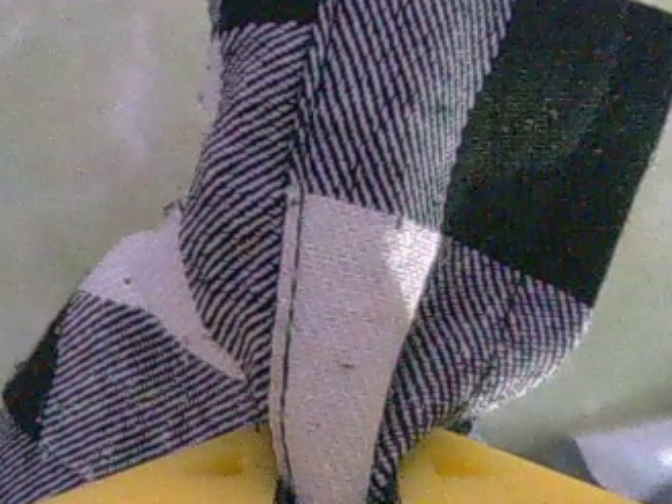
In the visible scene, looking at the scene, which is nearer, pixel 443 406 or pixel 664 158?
pixel 443 406

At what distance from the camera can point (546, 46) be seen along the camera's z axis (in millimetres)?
77

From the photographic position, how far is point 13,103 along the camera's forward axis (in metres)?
0.214

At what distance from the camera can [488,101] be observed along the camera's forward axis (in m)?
0.075

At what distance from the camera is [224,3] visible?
7.8 cm

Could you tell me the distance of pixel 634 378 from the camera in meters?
0.264

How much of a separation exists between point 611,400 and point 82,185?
0.575 ft

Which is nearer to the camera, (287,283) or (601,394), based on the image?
(287,283)

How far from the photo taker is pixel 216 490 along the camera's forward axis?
0.075m

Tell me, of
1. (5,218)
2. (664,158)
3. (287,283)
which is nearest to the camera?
(287,283)

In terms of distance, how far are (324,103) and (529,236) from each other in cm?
2.4

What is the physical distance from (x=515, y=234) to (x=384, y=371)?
1.8 centimetres

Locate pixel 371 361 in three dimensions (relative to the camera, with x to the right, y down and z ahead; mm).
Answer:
(3, 10, 74)

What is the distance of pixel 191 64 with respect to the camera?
0.224 m

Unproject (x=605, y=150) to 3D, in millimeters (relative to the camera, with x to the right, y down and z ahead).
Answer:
(26, -10, 78)

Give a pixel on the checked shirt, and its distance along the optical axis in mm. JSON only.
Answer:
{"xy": [392, 185], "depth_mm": 74}

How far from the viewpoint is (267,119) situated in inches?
2.87
